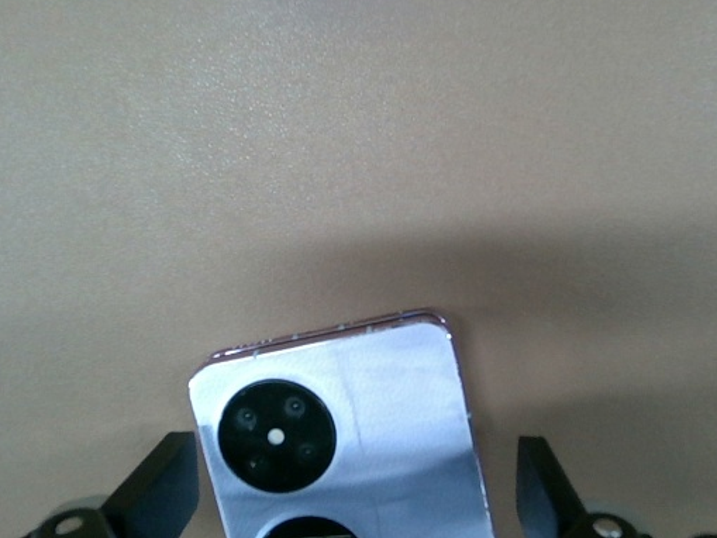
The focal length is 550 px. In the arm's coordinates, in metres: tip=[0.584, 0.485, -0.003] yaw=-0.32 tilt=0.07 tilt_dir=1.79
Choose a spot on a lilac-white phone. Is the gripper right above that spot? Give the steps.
Lilac-white phone: pixel (345, 468)
Where the gripper would land: (362, 449)
Error right in the image: about -0.003 m
Error up in the image: about 0.001 m
Image right, in the arm's axes = (cos(yaw), sin(yaw)) = (cos(-0.32), sin(-0.32)) = (0.949, -0.315)
Image up, in the arm's axes = (-sin(yaw), cos(yaw)) = (0.315, 0.949)
Move = error right * image right + error up * image up = -0.003 * (0.949, -0.315) + 0.001 * (0.315, 0.949) = (-0.003, 0.002) m
Target = tip + move = (0.584, 0.485) + (-0.003, 0.002) = (0.581, 0.487) m
Distance to move = sqrt((-0.003)^2 + 0.002^2) = 0.004 m
Lined up (within 0.02 m)? 0.004 < 0.02, so yes
